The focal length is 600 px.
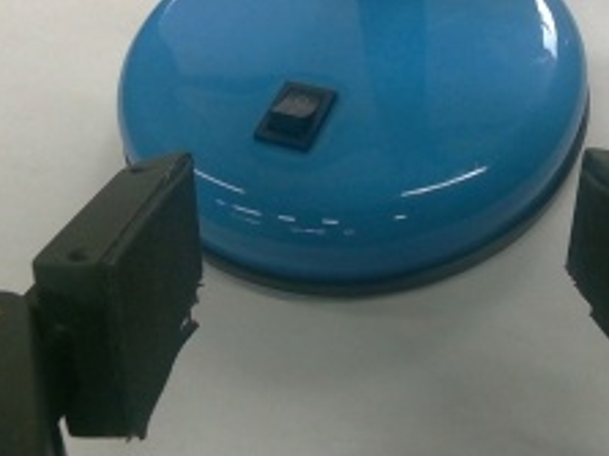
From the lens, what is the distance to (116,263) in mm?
72

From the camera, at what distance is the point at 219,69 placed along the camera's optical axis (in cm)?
17.0

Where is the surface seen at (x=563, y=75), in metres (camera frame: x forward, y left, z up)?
(0.155, -0.071, 0.042)

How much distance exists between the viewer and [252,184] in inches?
5.85

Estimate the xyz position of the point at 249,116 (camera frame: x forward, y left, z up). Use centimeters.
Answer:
(15.9, 1.4, 3.0)

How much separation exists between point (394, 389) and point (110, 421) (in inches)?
3.16

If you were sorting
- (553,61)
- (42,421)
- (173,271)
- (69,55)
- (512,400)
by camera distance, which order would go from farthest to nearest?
(69,55)
(553,61)
(512,400)
(173,271)
(42,421)

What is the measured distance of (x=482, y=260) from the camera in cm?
15.4

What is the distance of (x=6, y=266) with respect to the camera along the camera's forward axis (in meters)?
0.176

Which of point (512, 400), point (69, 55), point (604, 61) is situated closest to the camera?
point (512, 400)

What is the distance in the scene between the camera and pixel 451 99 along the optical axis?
6.08 inches

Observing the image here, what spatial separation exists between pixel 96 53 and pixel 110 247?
17.1 cm

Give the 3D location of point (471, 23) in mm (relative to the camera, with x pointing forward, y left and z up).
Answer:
(169, -49, 60)

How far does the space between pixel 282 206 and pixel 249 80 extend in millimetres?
43

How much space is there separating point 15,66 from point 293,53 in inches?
4.65

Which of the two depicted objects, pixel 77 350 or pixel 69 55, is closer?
pixel 77 350

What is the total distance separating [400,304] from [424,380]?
0.067 ft

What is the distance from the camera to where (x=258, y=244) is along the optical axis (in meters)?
0.149

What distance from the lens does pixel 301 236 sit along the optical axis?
145mm

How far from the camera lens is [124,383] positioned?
75 millimetres

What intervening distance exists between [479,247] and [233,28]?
0.321ft

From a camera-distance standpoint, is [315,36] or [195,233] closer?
[195,233]
